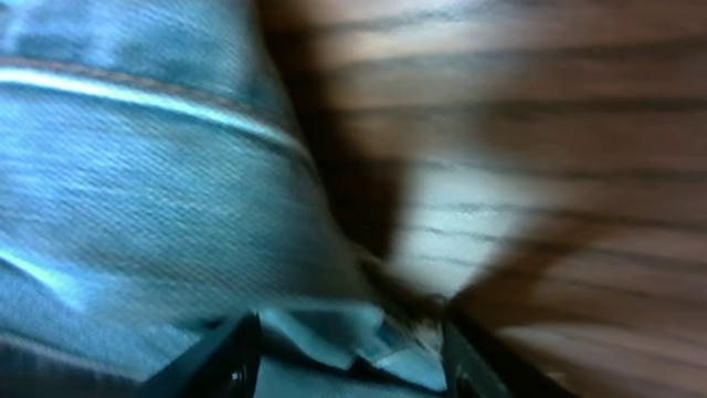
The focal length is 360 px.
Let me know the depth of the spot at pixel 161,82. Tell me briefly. Somewhere near 7.3 cm.
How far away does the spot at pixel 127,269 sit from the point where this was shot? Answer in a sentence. That's 8.3 cm.
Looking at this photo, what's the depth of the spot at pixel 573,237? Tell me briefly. Close to 7.0 cm.
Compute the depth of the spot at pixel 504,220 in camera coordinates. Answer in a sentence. It's about 7.3 cm away.
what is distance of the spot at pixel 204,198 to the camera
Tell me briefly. Estimated at 7.8 cm.
